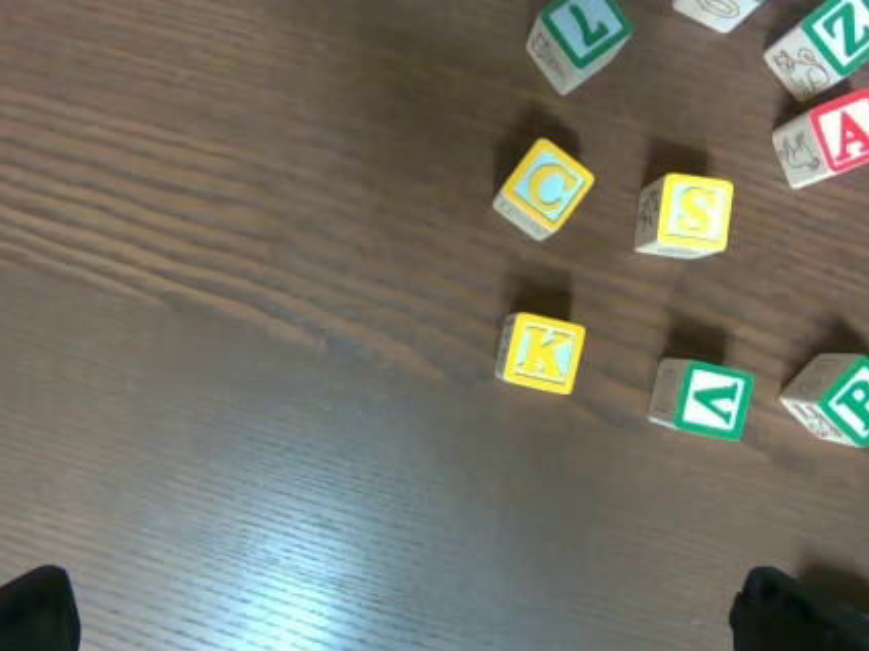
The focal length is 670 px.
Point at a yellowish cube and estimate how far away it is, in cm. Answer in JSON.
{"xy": [543, 339], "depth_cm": 28.5}
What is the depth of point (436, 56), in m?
0.310
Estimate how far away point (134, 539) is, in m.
0.321
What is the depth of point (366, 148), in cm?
31.2
